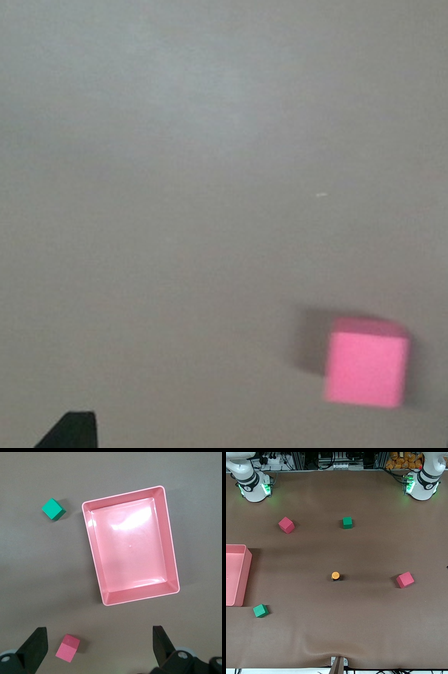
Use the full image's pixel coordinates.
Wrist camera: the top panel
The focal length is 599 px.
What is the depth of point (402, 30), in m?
0.54
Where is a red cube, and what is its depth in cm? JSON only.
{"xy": [365, 365], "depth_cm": 49.2}
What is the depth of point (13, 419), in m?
0.58
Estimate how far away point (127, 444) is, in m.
0.57
